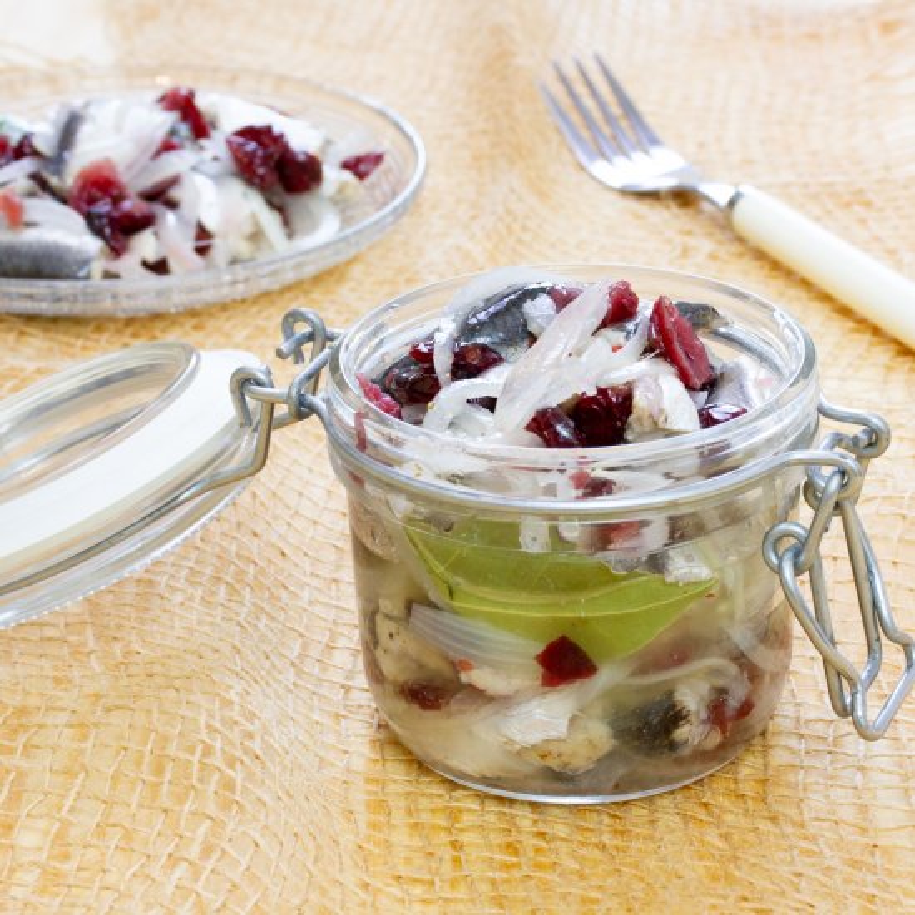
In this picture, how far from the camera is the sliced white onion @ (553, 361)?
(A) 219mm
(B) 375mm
B
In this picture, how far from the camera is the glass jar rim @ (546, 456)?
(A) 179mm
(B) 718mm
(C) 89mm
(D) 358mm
D
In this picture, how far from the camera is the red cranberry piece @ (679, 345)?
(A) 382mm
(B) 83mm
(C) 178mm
A
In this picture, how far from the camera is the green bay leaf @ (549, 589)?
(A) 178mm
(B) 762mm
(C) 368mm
C
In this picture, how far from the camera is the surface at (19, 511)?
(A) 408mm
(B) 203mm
A
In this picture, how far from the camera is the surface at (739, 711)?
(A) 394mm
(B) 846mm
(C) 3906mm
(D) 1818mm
A
